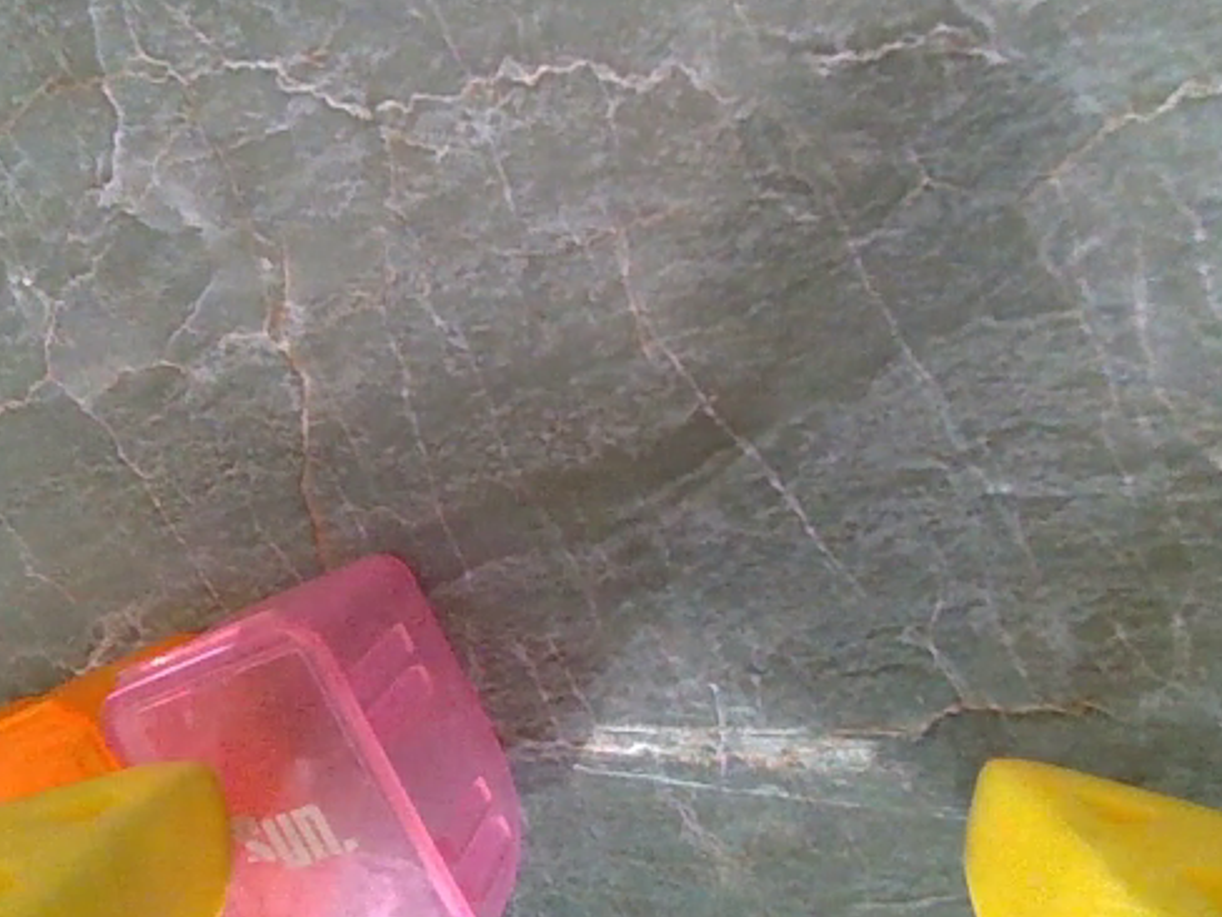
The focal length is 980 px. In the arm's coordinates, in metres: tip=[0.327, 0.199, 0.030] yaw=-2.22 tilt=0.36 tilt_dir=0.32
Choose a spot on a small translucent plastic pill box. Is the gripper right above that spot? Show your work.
Small translucent plastic pill box: pixel (331, 710)
Going straight down, the gripper lands at: (637, 732)
Gap right in the image ≈ -0.023 m
Gap up in the image ≈ 0.012 m
Image right, in the arm's axes = (cos(yaw), sin(yaw)) = (cos(-2.22), sin(-2.22)) = (-0.605, -0.797)
Image up, in the arm's axes = (-sin(yaw), cos(yaw)) = (0.797, -0.605)
Move = gap right · image right + gap up · image up = -0.023 · (-0.605, -0.797) + 0.012 · (0.797, -0.605) = (0.023, 0.011) m
New position = tip + move = (0.327, 0.199) + (0.023, 0.011) = (0.350, 0.210) m
Distance to move = √(0.023² + 0.011²) = 0.025 m
Lined up (within 0.02 m)? 0.025 ≥ 0.02, so no
